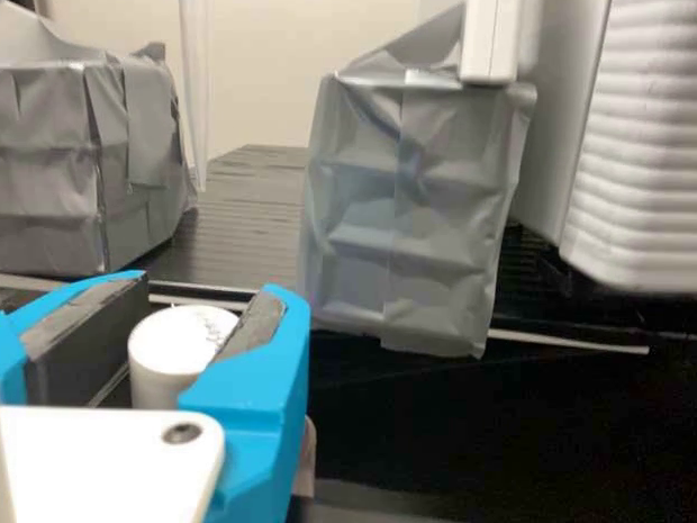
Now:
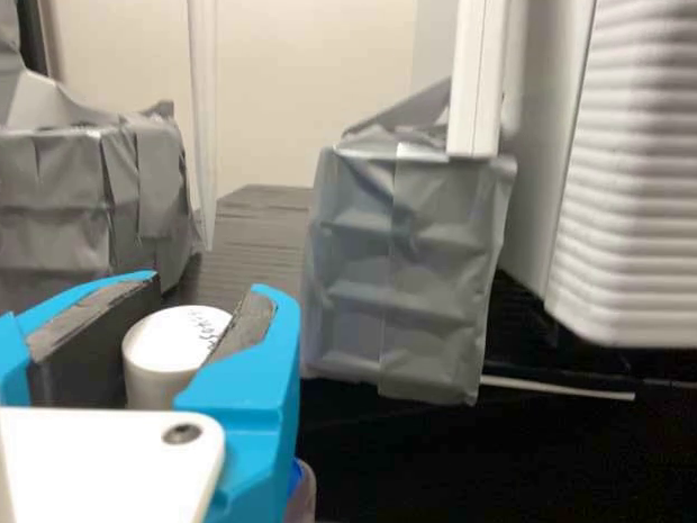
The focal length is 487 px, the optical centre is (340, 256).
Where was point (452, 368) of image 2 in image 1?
[459, 318]
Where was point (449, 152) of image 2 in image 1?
[463, 76]
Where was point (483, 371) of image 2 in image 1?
[492, 323]
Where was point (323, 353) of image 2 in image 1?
[324, 303]
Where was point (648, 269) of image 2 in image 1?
[677, 205]
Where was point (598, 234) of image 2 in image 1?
[623, 169]
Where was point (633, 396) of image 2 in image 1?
[647, 350]
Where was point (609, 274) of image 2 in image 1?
[634, 212]
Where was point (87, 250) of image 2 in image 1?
[73, 195]
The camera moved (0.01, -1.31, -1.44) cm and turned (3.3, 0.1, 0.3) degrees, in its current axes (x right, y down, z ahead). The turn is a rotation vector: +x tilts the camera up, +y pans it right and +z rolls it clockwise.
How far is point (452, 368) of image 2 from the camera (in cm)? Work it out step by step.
In image 1: (459, 318)
Lens distortion: small
Corrected for the turn = (459, 318) rotated by (-3.3, -0.1, -0.3) degrees = (460, 346)
Shift in y = 346 - 368 = -22 px
Pixels from centre = 346 - 256 = 90 px
Depth = (focal length * move down - pixels from centre * move ahead) / shift = (487 * (-1.31) - 90 * (-1.44)) / (-22) = (-637.97 - (-129.6)) / (-22) = -508.37 / (-22) = 23.1 cm
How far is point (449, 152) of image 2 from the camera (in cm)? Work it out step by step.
In image 1: (463, 76)
Lens distortion: small
Corrected for the turn = (463, 76) rotated by (-3.3, -0.1, -0.3) degrees = (459, 107)
Shift in y = 107 - 152 = -45 px
Pixels from centre = 107 - 256 = -149 px
Depth = (focal length * move down - pixels from centre * move ahead) / shift = (487 * (-1.31) - (-149) * (-1.44)) / (-45) = (-637.97 - 214.56) / (-45) = -852.53 / (-45) = 18.9 cm
